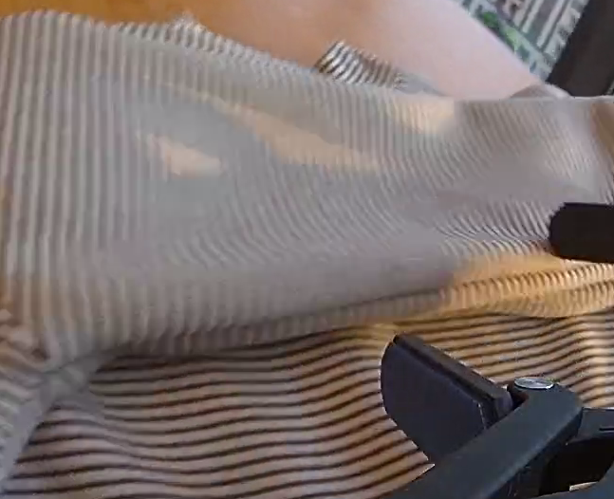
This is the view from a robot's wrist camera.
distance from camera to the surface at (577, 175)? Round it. about 28 cm
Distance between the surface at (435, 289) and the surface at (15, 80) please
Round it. about 13 cm
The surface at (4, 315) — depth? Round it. about 14 cm
